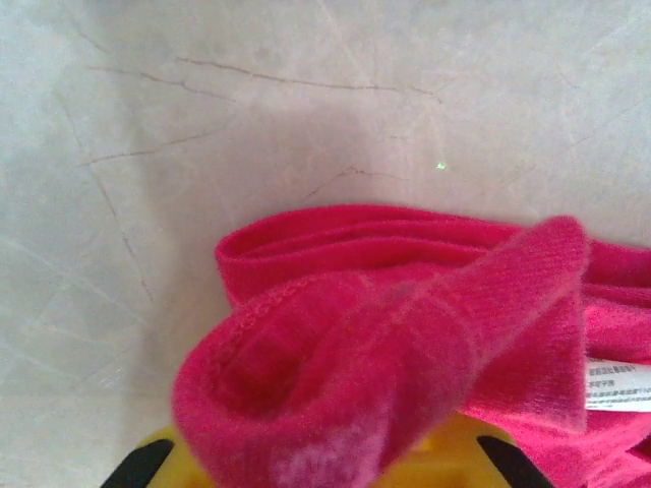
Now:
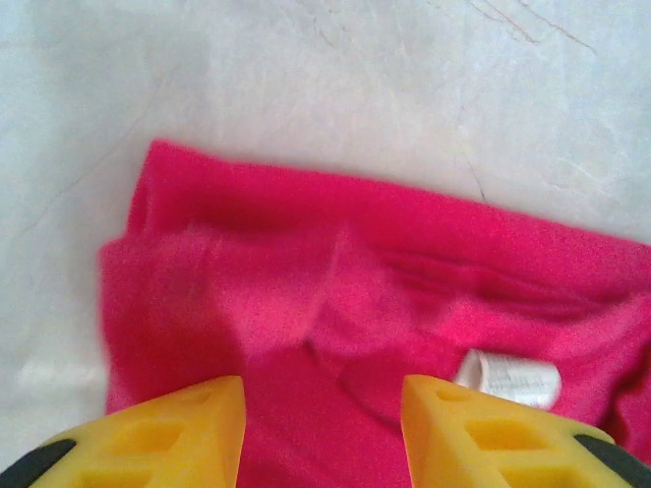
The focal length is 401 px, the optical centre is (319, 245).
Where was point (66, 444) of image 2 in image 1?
on the gripper
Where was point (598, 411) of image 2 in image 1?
out of view
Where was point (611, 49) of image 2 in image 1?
out of view
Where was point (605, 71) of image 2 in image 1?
out of view
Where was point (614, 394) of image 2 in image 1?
out of view
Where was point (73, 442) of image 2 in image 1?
on the gripper
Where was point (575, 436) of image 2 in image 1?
on the gripper
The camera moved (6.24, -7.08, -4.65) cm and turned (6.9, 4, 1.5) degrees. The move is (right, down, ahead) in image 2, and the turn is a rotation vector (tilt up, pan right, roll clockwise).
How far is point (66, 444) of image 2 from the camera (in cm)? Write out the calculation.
Same point in image 1: it moves with the camera, so can't triangulate
Depth by eye ≈ 6.2 cm
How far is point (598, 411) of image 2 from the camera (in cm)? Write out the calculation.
Same point in image 1: out of view, so can't triangulate
Depth by eye ≈ 17.5 cm
